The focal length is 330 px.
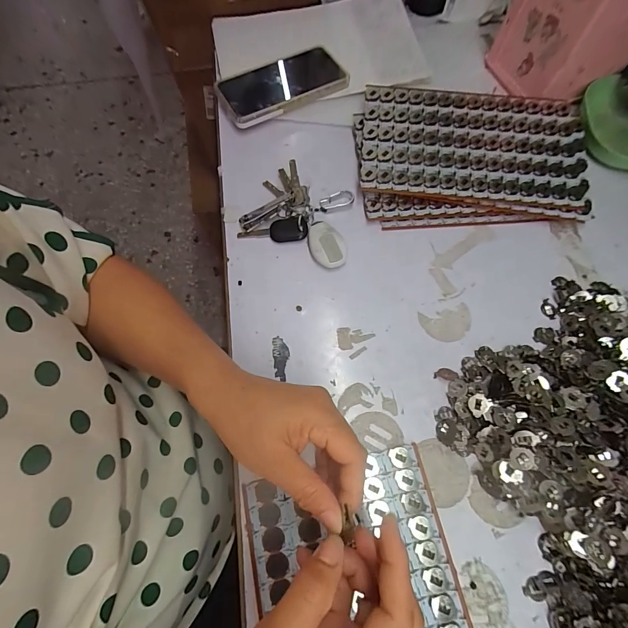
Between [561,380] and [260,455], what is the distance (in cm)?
27.6

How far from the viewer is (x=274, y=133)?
427 millimetres

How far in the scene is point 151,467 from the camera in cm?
28.8

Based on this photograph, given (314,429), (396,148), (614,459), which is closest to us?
(314,429)

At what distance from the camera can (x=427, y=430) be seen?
303mm

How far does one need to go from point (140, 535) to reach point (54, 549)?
0.086 metres

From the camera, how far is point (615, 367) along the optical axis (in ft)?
0.982

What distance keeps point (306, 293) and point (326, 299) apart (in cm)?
2.2

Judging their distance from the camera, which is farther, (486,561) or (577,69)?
(577,69)

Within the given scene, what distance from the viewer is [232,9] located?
0.497 metres

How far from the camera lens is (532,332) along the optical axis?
336mm

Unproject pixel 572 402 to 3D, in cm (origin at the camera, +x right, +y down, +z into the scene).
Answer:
(22.2, 7.6, 28.1)

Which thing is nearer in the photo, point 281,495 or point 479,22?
point 281,495

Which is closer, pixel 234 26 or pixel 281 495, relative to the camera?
pixel 281 495

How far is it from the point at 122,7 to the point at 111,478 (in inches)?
41.18

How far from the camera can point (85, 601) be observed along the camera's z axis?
0.678 feet

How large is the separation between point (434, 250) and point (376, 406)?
187 millimetres

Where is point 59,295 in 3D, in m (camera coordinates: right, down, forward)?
(-0.200, -0.014, 0.257)

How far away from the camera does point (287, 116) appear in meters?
0.425

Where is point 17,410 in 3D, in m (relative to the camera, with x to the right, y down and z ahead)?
(-0.168, 0.055, 0.185)

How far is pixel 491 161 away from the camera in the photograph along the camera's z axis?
37.7 cm

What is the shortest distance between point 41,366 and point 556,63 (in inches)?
23.09

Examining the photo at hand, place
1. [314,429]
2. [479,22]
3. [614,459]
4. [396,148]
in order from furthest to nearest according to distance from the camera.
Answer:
1. [479,22]
2. [396,148]
3. [614,459]
4. [314,429]
